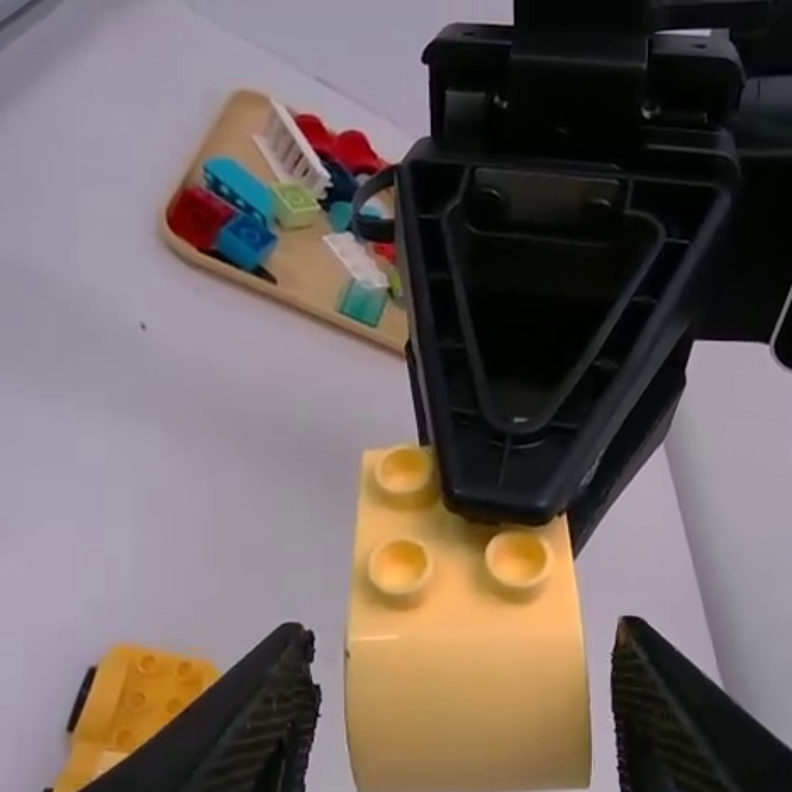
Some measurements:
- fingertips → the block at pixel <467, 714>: 0.010 meters
